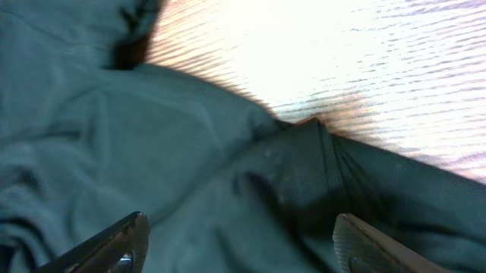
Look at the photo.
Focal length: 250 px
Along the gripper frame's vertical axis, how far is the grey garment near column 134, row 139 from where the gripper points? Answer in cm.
2.7 cm down

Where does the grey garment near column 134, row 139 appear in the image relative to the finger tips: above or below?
above

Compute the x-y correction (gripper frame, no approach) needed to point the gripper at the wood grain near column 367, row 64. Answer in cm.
7.9 cm right, 4.8 cm up

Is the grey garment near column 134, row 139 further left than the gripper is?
yes

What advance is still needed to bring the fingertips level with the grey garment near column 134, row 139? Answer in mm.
133 mm

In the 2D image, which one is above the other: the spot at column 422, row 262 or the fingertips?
the fingertips

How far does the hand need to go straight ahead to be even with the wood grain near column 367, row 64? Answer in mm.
89 mm

